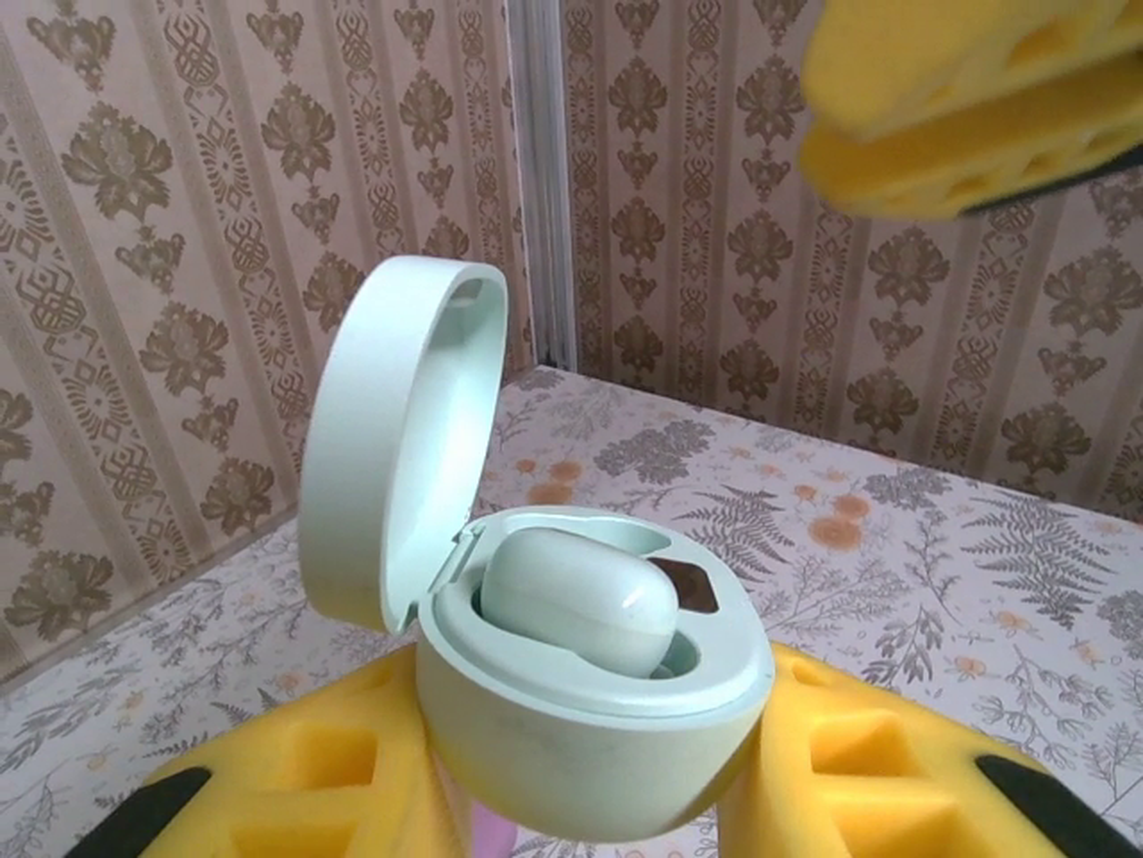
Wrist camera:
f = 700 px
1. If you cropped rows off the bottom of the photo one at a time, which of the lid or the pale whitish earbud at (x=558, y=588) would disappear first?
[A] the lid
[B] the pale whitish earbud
B
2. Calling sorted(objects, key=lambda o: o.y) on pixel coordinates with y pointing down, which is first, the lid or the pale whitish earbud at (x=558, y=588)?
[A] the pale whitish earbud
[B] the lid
B
